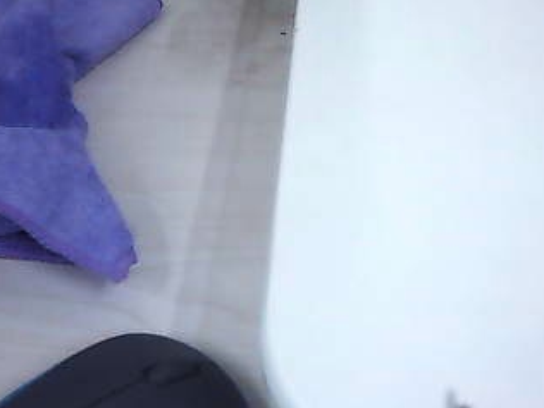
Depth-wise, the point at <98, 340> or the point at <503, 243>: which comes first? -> The point at <503, 243>
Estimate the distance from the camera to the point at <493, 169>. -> 0.249 m
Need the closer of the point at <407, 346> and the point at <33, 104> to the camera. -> The point at <407, 346>
